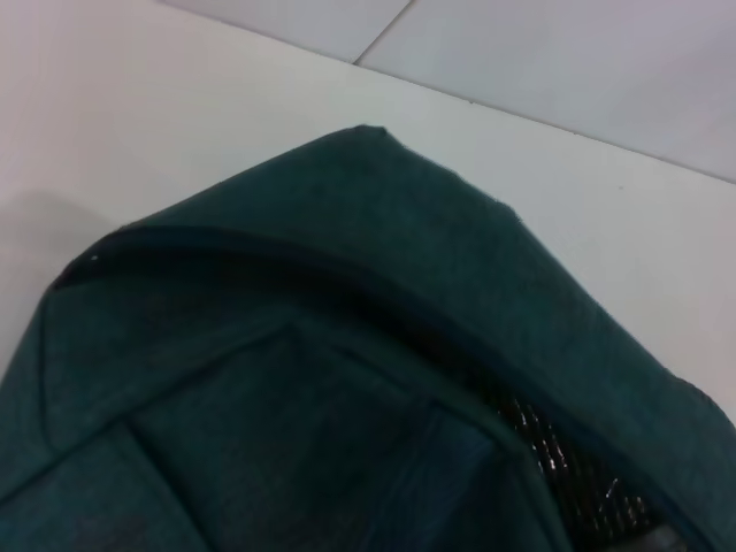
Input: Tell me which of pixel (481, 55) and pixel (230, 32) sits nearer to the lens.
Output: pixel (230, 32)
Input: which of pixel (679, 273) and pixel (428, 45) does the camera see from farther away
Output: pixel (679, 273)
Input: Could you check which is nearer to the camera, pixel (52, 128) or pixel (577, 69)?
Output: pixel (52, 128)
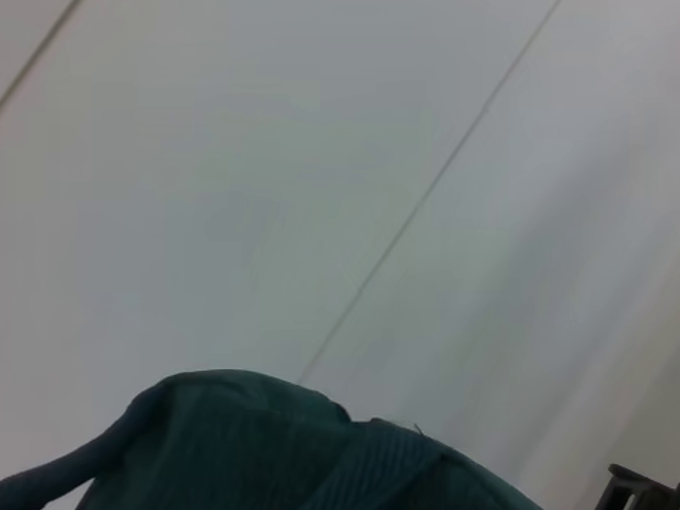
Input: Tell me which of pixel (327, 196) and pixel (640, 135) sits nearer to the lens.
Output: pixel (327, 196)
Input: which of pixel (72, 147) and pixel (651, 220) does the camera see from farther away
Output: pixel (651, 220)
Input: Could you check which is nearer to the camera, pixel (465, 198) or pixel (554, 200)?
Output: pixel (465, 198)
